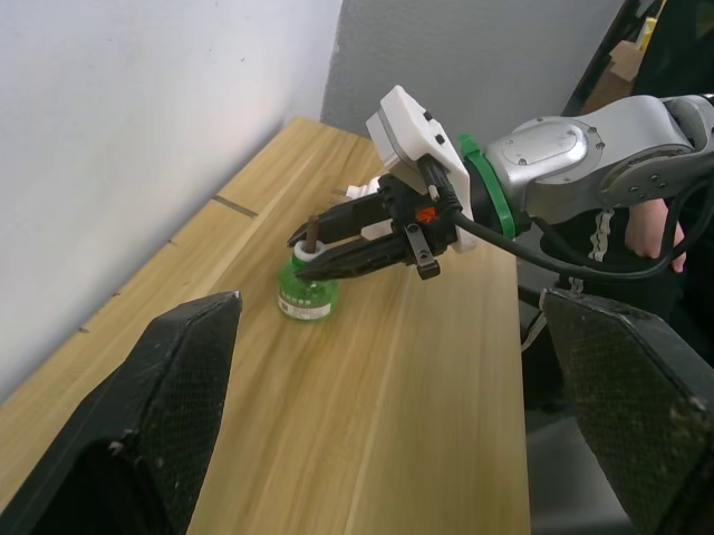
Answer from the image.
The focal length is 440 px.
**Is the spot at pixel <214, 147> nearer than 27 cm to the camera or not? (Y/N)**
N

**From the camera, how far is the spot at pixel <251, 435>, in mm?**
Depth: 241 mm.

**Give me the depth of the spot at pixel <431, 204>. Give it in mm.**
Its depth is about 243 mm.

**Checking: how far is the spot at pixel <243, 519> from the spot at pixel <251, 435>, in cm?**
Somewhere around 4 cm.

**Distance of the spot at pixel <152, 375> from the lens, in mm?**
The depth is 64 mm.

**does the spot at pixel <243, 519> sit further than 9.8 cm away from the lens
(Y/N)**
Y

